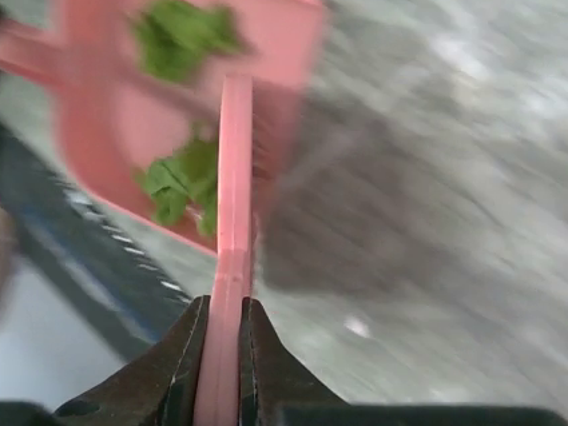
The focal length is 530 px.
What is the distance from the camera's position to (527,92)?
18.8cm

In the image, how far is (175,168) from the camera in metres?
0.274

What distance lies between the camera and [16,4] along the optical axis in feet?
1.133

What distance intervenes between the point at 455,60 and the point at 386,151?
0.146ft

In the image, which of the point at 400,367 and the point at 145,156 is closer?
the point at 400,367

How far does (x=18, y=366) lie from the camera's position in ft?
1.916

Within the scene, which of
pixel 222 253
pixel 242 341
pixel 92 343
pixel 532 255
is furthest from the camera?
pixel 92 343

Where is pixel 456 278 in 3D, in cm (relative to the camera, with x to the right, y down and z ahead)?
(7.2, 2.8, 22.6)

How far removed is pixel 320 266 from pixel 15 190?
0.299m

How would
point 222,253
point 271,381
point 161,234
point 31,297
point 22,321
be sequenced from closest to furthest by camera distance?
point 271,381 < point 222,253 < point 161,234 < point 31,297 < point 22,321

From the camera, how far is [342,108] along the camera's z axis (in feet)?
0.757

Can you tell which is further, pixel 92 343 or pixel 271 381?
pixel 92 343

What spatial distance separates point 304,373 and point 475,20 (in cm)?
15.1

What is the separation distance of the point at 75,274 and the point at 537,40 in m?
0.361

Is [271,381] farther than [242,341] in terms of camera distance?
No

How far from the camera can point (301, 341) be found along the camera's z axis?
11.51 inches

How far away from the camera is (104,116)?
0.977 ft

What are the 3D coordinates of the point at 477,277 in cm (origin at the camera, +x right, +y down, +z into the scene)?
(7.9, 2.7, 22.0)

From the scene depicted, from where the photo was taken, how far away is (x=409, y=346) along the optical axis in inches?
9.87

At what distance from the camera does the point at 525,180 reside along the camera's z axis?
0.197 meters

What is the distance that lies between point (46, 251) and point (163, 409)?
40.7 cm

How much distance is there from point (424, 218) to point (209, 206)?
10.9cm

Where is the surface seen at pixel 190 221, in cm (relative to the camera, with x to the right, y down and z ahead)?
(-5.2, 0.5, 29.0)
